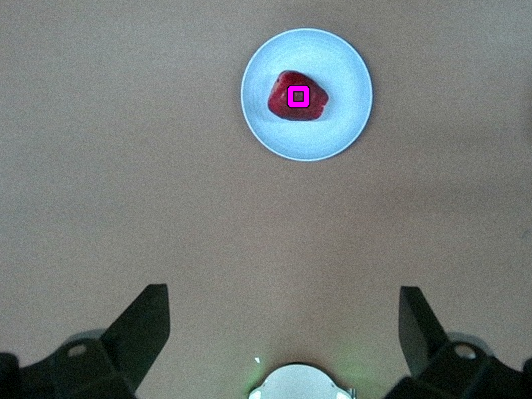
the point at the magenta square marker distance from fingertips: 41.4 centimetres
